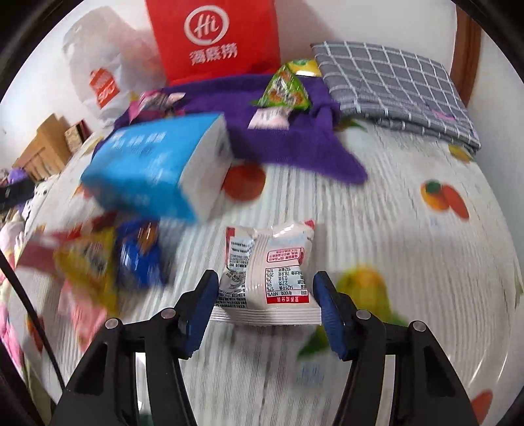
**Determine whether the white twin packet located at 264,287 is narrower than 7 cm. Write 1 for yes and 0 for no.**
1

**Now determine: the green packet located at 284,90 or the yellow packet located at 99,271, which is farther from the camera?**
the green packet

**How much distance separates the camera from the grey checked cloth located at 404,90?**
approximately 23.9 cm

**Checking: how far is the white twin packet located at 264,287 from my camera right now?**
approximately 10.3 cm

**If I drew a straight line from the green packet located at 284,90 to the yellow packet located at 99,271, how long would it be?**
approximately 28.6 cm

